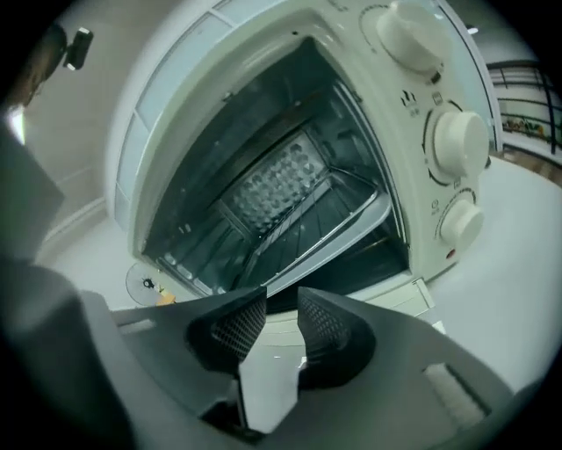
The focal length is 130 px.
What's the camera's distance to the point at (x=285, y=341)? Roughly is fine. Answer in a sentence. -> The camera sees the point at (x=285, y=341) at a depth of 15 cm.
What depth does the camera see the point at (x=180, y=253) at? Roughly is fine. Answer in a sentence. -> Measured from the camera, the point at (x=180, y=253) is 21 cm away.
Estimate the distance that separates the point at (x=227, y=247) and the point at (x=180, y=253). Roughly is fine. Answer in a sentence. -> Measured point to point, the point at (x=227, y=247) and the point at (x=180, y=253) are 12 cm apart.
What is the distance between the point at (x=285, y=341) and the point at (x=220, y=112), measured point to point? Roughly is fine. Answer in a sentence. -> The direct distance between the point at (x=285, y=341) and the point at (x=220, y=112) works out to 25 cm.
